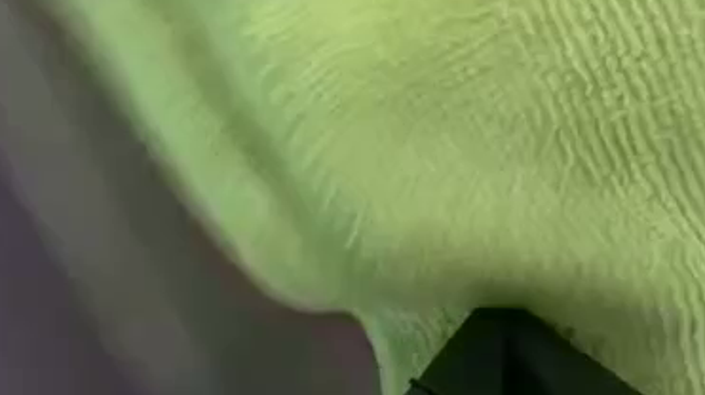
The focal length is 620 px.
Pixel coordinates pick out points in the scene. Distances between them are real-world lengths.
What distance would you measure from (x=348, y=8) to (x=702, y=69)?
0.06 m

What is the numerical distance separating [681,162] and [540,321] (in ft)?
0.12

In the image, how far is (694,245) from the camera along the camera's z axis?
9.6 centimetres

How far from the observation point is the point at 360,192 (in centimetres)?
10.8

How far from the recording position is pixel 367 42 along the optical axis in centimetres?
10.4

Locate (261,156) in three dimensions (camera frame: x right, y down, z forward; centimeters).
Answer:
(-1.6, -0.7, 11.6)

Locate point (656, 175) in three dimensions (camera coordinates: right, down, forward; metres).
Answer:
(0.050, -0.004, 0.097)

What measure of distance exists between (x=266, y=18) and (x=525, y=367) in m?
0.07

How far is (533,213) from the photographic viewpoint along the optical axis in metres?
0.10

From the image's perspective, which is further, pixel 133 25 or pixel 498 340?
pixel 133 25

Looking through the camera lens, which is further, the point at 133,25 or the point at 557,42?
the point at 133,25

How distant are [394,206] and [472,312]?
22mm

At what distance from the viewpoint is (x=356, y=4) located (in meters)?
0.10

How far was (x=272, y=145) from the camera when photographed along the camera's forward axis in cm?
11.3

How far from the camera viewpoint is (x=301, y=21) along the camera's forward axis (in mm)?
108

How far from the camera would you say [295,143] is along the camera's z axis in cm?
11.1

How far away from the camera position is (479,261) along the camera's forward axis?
0.334 ft

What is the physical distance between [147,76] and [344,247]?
50 mm

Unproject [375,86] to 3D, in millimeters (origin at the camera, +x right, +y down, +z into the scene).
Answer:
(4, -19, 105)

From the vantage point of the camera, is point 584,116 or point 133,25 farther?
point 133,25
